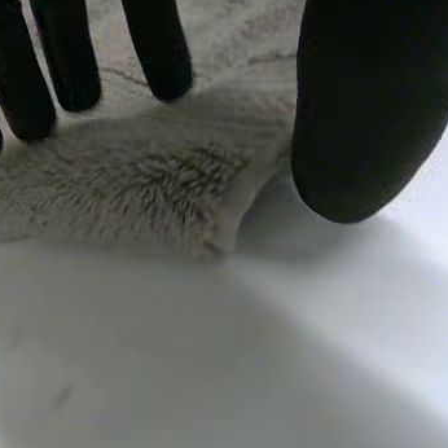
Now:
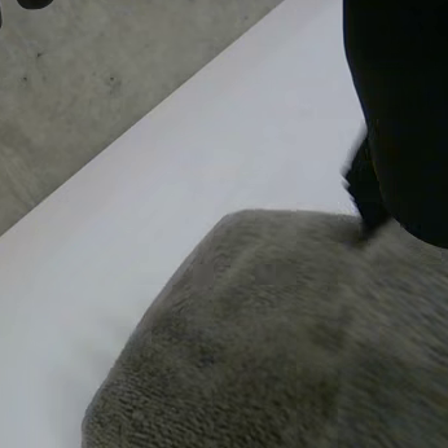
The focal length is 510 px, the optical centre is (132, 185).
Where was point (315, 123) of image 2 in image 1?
out of view
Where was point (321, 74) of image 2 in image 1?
out of view
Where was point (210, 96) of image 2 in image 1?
out of view
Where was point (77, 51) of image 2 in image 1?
out of view
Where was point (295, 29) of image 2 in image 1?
out of view
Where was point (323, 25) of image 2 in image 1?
out of view
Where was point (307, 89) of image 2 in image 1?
out of view
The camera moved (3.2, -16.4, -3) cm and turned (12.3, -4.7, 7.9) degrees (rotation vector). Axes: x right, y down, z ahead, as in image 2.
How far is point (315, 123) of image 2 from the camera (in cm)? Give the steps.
Same point in image 1: out of view, so can't triangulate
Depth ≈ 45.9 cm
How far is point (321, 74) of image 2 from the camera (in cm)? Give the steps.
Same point in image 1: out of view, so can't triangulate
Depth ≈ 53.9 cm
